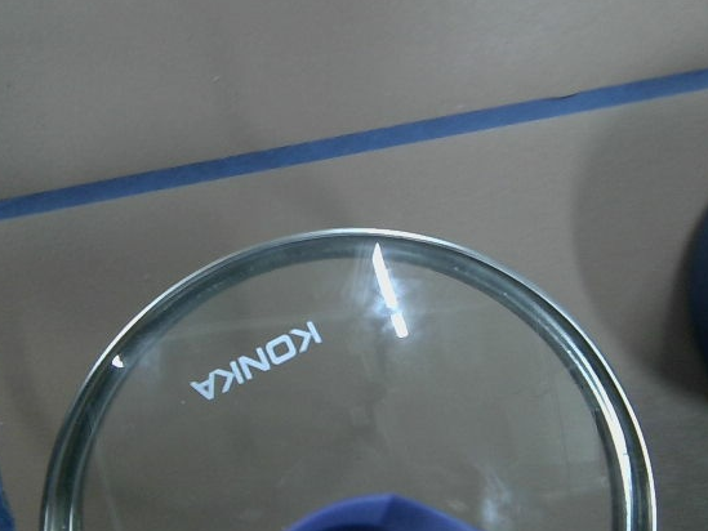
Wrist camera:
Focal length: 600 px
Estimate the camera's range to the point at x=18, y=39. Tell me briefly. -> Roughly 28.8cm.
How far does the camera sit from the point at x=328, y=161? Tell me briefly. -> About 29.1cm.
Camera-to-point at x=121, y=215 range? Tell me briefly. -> About 28.9cm from the camera.
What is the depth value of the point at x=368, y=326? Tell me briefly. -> Roughly 20.6cm.
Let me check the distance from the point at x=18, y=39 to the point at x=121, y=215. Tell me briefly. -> My estimate is 10.0cm.
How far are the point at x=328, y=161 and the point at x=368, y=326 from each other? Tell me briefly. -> Looks like 11.2cm.
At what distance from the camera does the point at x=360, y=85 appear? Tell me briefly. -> The camera is 29.2cm from the point at x=360, y=85.
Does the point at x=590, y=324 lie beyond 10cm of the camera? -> Yes.
